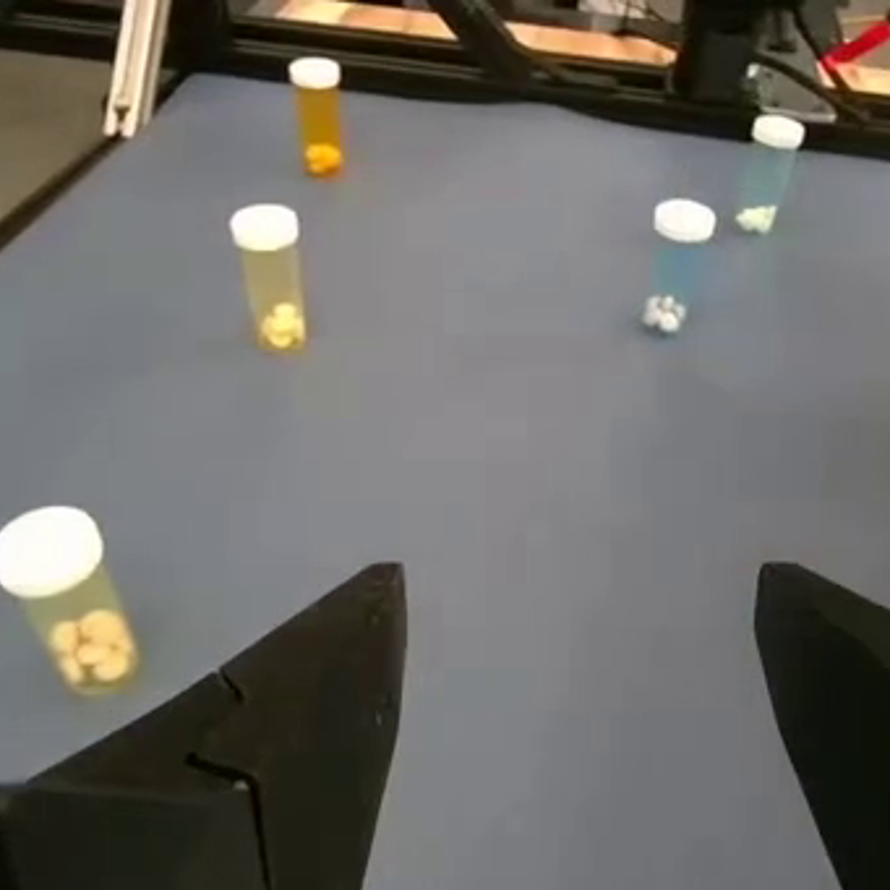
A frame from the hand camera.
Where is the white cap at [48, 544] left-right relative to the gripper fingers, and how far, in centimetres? Left 13.9 centimetres
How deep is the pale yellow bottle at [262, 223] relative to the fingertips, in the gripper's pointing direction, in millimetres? ~270 millimetres
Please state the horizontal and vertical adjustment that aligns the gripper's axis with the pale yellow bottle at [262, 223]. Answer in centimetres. Left 12.0 centimetres, up 2.6 centimetres
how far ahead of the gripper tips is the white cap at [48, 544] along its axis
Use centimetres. ~10.9 centimetres
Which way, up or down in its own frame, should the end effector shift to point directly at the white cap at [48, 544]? Down
